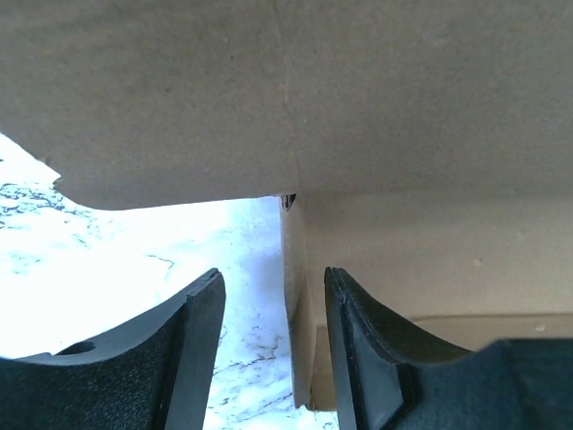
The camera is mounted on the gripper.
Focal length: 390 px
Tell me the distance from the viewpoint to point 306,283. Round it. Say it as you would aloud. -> eighteen centimetres
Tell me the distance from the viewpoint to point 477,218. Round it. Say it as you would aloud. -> eighteen centimetres
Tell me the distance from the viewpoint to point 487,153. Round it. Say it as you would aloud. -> eight centimetres
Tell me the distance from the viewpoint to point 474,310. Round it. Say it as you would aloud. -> nineteen centimetres
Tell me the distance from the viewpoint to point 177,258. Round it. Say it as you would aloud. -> nineteen centimetres
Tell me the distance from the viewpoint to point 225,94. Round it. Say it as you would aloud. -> six centimetres
